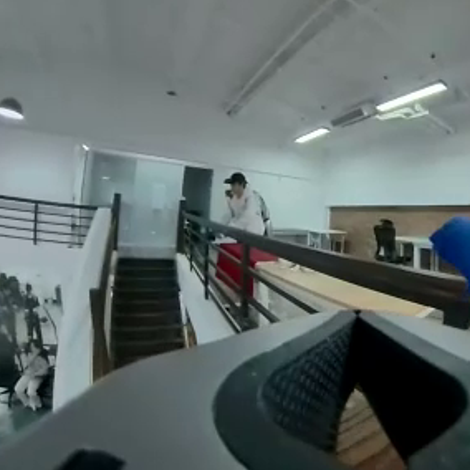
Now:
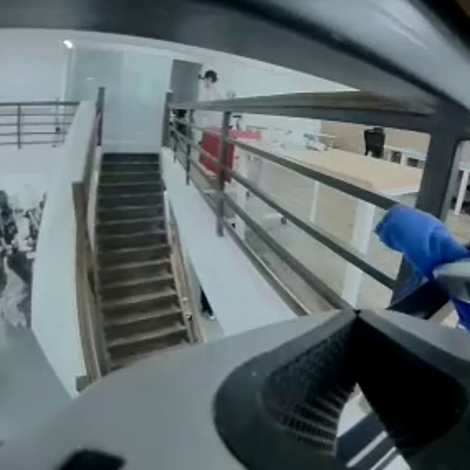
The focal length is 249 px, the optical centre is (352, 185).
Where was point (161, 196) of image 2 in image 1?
[177, 302]
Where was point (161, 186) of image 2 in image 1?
[177, 292]
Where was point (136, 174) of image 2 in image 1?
[152, 280]
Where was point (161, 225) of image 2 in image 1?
[178, 334]
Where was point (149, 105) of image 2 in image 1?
[163, 212]
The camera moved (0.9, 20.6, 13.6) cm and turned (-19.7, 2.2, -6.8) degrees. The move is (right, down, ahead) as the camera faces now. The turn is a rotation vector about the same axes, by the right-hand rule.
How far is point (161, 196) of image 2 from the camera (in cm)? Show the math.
Same point in image 1: (177, 302)
Lens distortion: too large to triangulate
Depth: about 396.9 cm
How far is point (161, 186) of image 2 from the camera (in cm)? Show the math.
Same point in image 1: (177, 292)
Lens distortion: too large to triangulate
Depth: about 408.2 cm
